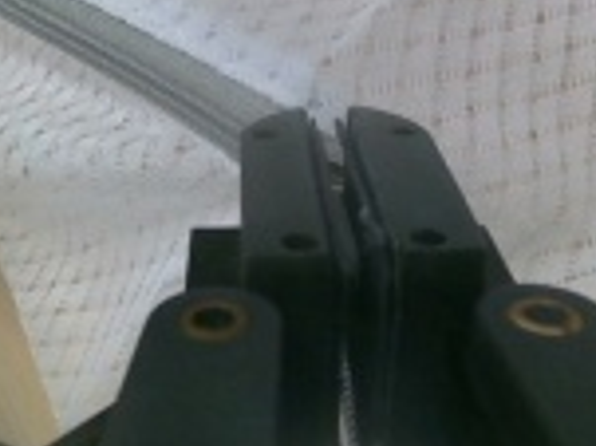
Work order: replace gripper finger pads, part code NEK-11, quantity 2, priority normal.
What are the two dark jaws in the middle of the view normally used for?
They are normally used to grip and hold objects by closing on them.
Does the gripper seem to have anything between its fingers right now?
No object is clearly visible between the fingers, which look nearly closed.
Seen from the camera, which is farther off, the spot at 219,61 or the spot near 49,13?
The spot near 49,13 is further.
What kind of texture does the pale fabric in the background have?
It has a woven-looking texture with rows of small brownish marks.
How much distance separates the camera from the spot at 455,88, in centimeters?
That's 15 centimeters.
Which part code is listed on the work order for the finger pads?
NEK-11
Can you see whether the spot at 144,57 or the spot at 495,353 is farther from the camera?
The farther one is the spot at 144,57.
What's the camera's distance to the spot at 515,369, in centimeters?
That's 7 centimeters.
